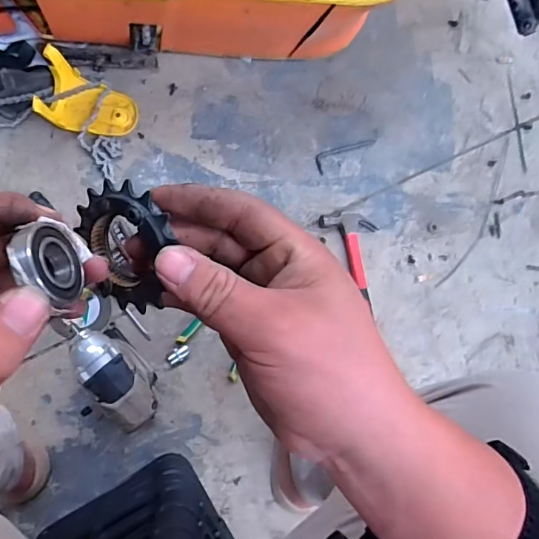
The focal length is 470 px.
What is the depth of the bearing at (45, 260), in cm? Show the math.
Opposite edges: (54, 221), (54, 309)
Actual span ≈ 3.5 cm
Apparent span = 309 - 221 = 88 px
Distance from the camera = focal length · actual span / apparent span = 470 · 3.5 / 88 = 18.7 cm
